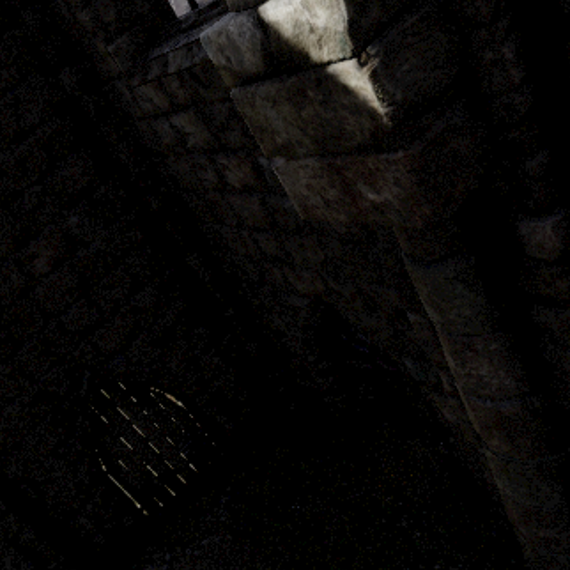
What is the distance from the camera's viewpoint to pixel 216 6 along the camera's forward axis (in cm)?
432

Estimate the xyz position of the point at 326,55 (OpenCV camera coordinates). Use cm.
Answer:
(15, -96, 242)

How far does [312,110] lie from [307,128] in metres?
0.13

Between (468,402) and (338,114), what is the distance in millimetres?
2620

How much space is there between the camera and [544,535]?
4.98m

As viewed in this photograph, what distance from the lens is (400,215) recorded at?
2908 mm

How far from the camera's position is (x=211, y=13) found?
4313 mm

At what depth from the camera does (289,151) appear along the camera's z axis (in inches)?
123

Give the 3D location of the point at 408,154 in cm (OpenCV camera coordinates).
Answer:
(51, -57, 261)

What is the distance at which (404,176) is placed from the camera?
269cm

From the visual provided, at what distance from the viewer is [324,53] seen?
95.3 inches

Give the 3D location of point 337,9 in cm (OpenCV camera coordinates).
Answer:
(18, -105, 223)

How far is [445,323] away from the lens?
3.83 metres

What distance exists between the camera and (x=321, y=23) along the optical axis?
7.60 ft
